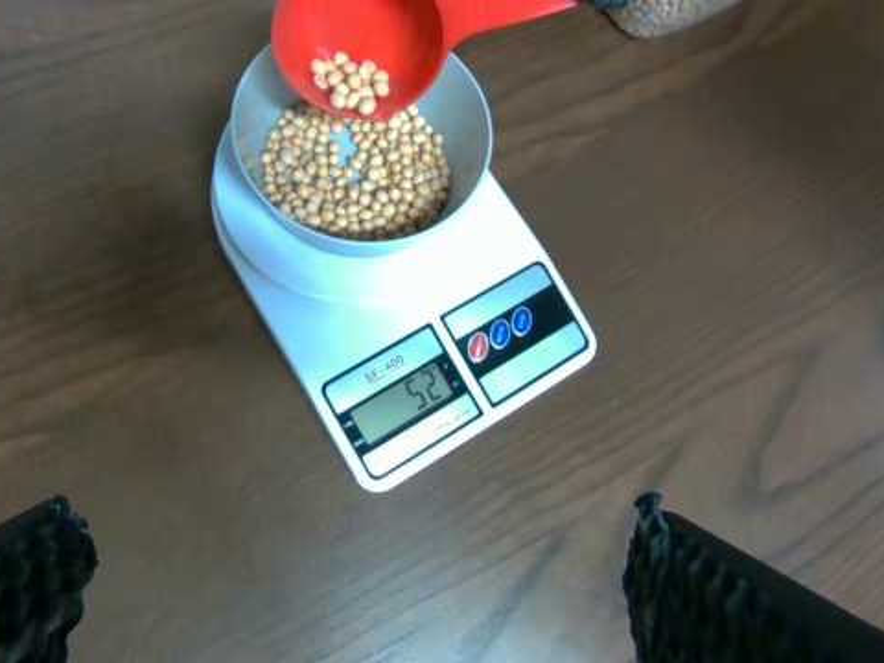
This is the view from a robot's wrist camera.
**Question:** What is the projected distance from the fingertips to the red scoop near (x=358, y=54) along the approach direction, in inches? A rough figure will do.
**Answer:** roughly 7 inches

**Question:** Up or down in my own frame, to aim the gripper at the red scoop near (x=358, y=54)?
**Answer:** up

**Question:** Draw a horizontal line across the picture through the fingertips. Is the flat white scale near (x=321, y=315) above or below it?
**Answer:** above

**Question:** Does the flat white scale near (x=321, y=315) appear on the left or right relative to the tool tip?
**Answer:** left

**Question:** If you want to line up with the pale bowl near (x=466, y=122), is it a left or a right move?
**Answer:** right

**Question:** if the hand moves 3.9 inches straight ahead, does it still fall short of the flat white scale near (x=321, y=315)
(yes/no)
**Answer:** yes

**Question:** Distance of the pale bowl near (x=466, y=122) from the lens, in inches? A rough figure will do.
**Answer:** roughly 12 inches

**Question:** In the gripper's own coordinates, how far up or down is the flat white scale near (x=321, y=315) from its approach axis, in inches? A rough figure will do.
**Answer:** 2 inches down

